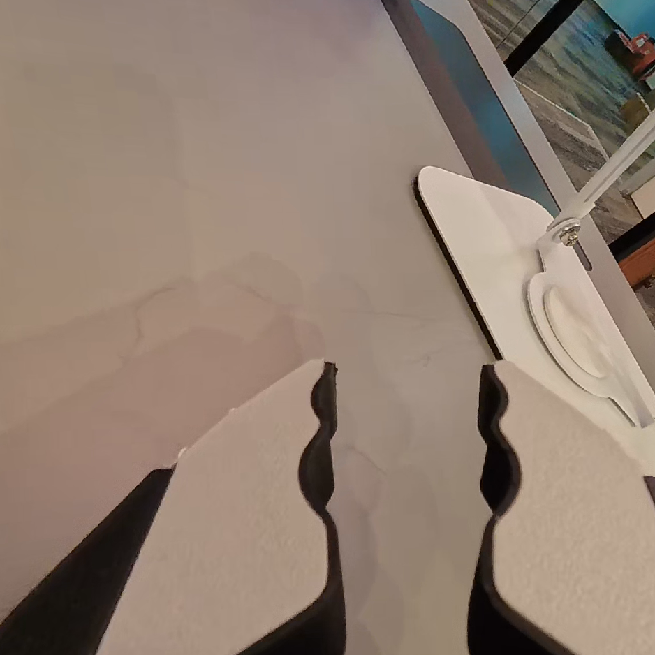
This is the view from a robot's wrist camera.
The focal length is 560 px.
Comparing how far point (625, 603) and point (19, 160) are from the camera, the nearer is point (625, 603).
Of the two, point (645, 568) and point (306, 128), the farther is point (306, 128).
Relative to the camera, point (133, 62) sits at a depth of 23.4cm.
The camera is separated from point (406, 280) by 26.2cm.
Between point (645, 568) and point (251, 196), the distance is 19.4cm.
